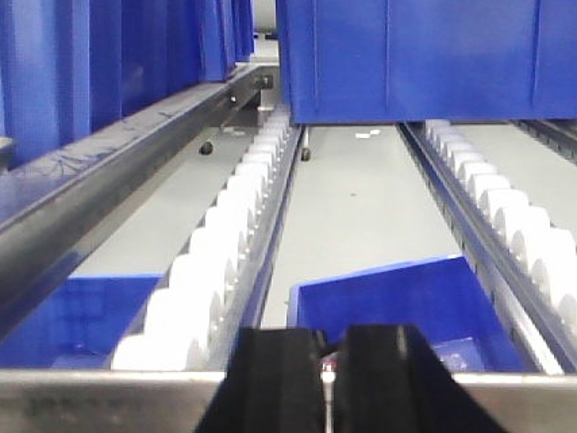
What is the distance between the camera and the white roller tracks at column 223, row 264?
29.4cm
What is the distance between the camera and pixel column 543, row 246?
31.6cm
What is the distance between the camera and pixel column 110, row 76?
49.6cm
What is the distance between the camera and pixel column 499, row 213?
37.1cm
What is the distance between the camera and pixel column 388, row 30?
61.1cm
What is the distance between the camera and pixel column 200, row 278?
27.6cm
